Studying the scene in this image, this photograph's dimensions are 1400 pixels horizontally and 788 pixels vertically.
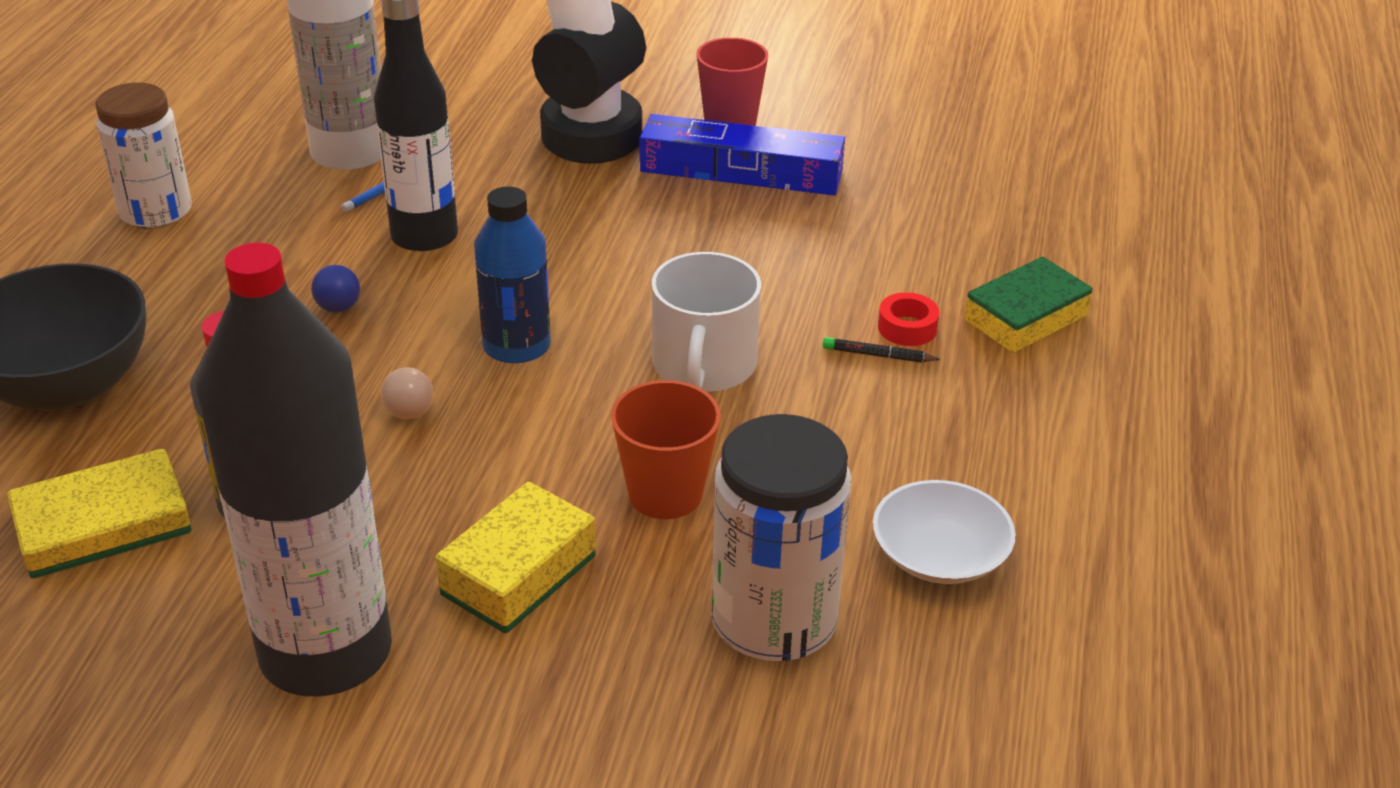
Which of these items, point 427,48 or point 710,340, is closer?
point 710,340

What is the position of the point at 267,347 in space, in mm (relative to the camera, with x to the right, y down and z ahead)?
(-238, -26, 916)

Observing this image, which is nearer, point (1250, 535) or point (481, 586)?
point (481, 586)

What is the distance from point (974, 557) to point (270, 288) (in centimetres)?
53.2

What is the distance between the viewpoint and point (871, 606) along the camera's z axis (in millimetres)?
1140

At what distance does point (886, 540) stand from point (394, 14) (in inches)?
22.78

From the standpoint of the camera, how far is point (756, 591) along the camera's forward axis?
105.5cm

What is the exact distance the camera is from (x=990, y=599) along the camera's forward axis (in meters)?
1.15

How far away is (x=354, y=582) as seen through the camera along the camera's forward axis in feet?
3.37

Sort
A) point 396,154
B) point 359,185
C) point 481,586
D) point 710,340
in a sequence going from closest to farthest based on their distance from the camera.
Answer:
point 481,586, point 710,340, point 396,154, point 359,185

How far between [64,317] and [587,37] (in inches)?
20.30

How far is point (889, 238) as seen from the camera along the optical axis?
1490 mm

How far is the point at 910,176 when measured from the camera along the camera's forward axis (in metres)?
1.57

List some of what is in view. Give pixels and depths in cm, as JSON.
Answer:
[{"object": "box", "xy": [742, 154], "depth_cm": 153.5}, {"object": "sponge", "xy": [98, 513], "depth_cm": 116.2}]

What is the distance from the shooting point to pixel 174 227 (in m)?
1.49

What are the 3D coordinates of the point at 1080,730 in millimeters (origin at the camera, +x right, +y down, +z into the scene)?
(242, 214, 1059)

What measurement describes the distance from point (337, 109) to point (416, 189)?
0.529 feet

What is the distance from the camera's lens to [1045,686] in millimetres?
1087
